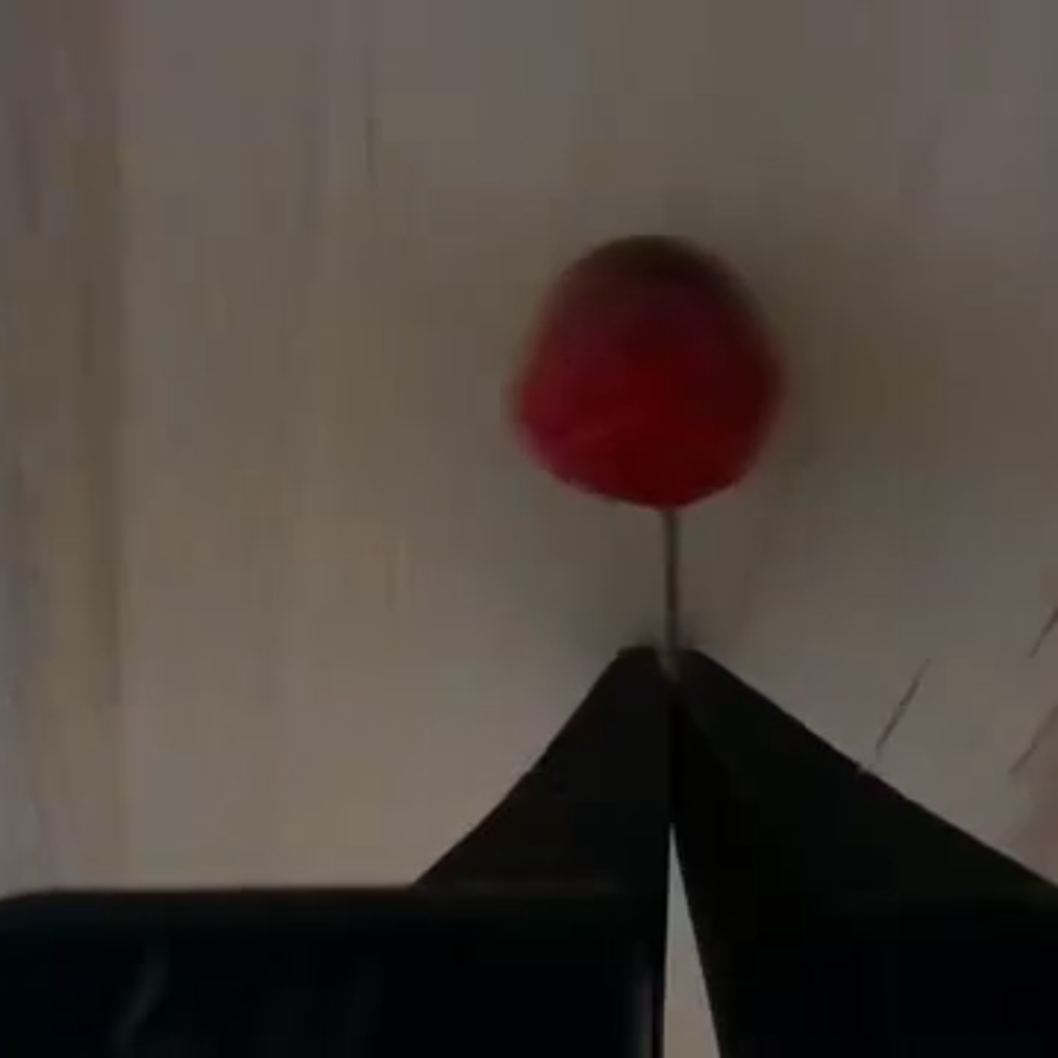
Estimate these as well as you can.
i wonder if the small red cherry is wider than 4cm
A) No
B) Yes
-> A
